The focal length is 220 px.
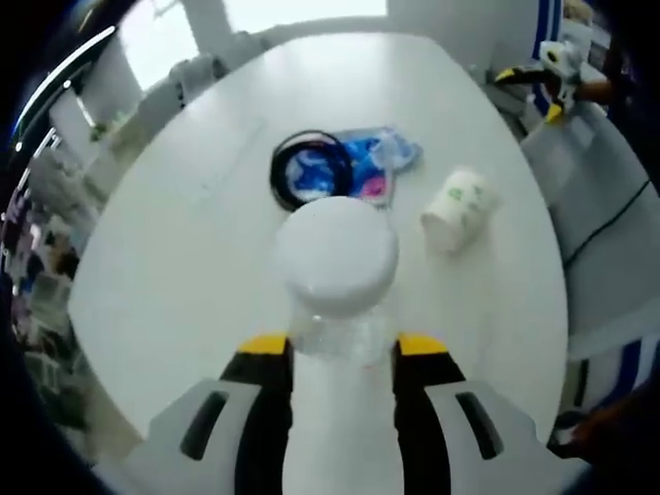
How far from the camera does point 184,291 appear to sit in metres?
0.239

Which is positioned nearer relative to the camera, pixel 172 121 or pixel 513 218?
pixel 513 218

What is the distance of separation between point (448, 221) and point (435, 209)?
0.061 ft

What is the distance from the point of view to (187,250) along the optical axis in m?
0.272

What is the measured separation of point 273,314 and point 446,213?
205mm

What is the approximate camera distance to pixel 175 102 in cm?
75.5

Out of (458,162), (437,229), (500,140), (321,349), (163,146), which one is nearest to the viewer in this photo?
(321,349)

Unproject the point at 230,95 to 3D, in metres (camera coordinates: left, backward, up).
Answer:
(0.391, -0.586, 0.529)

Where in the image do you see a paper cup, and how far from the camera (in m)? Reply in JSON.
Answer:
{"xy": [455, 206], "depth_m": 0.196}

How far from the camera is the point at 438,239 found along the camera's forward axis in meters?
0.222

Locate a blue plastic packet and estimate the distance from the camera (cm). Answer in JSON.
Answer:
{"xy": [357, 170], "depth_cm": 26.7}

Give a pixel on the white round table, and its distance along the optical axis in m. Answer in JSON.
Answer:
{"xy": [186, 277], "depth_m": 0.249}

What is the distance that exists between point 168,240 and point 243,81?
2.481 ft

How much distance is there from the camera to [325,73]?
55.8 cm

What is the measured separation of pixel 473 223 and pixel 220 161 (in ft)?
1.427

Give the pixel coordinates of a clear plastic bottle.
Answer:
[337,270]

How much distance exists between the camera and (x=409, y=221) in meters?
0.258

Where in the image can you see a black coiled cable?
(299, 170)

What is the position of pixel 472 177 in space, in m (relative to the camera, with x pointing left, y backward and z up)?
(-0.150, -0.206, 0.072)

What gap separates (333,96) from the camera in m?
0.449

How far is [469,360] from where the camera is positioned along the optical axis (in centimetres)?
17.1

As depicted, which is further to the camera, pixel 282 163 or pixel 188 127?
pixel 188 127
